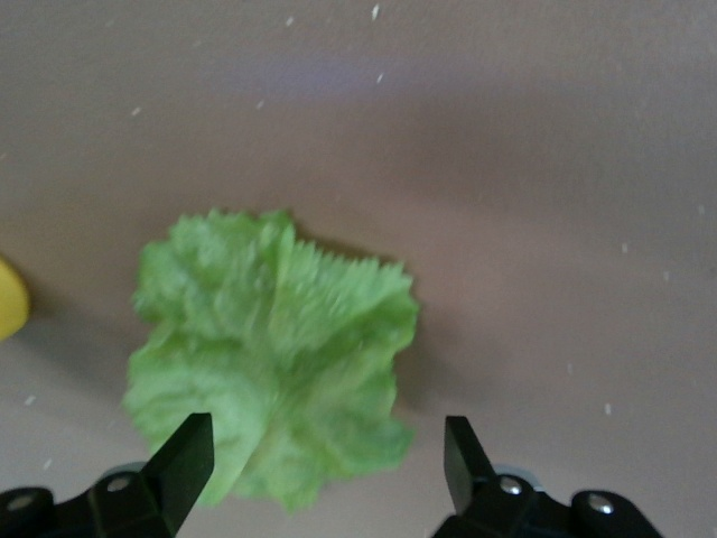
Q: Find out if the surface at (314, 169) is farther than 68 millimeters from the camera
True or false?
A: True.
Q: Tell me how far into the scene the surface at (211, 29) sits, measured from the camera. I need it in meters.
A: About 0.121 meters from the camera.
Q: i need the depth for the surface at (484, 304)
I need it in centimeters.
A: Around 14.2 centimeters.
